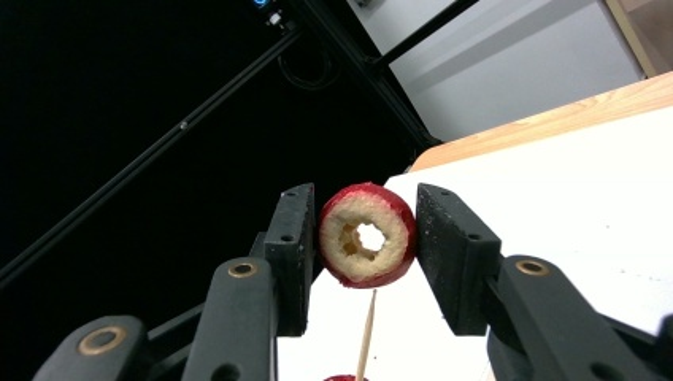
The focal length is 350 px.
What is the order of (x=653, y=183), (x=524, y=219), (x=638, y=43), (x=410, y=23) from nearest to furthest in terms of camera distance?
(x=653, y=183) → (x=524, y=219) → (x=638, y=43) → (x=410, y=23)

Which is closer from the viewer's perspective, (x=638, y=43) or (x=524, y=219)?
(x=524, y=219)

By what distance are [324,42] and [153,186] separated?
797mm

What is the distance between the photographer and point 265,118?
1262 mm

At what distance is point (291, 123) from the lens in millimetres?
1307

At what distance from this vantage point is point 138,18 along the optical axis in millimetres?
1075

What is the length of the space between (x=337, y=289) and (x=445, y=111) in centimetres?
139.7

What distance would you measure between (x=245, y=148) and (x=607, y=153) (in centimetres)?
107.8

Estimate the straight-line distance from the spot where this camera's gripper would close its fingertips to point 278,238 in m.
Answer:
0.044

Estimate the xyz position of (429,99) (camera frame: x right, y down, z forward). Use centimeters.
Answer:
(44.9, -43.7, 165.5)

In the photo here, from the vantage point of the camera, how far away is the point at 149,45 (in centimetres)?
108.4

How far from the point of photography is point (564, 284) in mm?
62

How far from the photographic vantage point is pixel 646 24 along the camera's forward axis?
44.31 inches

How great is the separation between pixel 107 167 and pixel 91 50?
34.9 cm

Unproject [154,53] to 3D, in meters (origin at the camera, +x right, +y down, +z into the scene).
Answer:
(-0.577, -0.436, 1.092)

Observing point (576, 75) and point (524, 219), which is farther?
point (576, 75)

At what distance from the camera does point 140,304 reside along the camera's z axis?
1.028 m

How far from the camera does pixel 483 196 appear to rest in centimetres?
38.4

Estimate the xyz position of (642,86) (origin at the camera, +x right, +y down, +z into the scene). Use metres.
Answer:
(0.321, -0.109, 0.360)

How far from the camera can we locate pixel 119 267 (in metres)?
1.012

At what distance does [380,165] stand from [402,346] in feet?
3.944

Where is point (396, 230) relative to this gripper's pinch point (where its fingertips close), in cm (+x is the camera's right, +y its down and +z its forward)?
(0.7, 0.4, -2.2)

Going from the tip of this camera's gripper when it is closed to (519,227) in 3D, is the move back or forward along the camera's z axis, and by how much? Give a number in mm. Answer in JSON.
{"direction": "forward", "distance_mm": 197}

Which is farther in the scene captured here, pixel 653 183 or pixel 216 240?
pixel 216 240

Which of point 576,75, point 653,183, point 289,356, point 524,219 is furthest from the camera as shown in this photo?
point 576,75

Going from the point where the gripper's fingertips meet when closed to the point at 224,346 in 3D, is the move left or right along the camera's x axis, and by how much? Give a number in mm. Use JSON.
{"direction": "left", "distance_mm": 25}

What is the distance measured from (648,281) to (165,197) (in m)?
1.137
